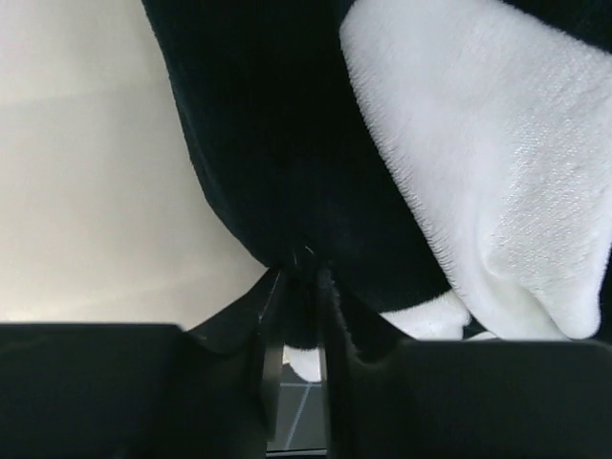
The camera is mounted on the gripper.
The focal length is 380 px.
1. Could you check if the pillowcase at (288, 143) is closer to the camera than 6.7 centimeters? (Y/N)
N
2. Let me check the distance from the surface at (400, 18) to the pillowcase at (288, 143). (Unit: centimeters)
Somewhere around 4.9 centimeters.
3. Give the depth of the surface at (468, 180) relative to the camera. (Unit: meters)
0.114 meters.
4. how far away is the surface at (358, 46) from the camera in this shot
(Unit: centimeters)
Depth: 9.8 centimeters.
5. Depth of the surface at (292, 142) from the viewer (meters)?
It's about 0.124 meters away.
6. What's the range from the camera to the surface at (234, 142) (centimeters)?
The camera is 12.1 centimeters from the surface at (234, 142).
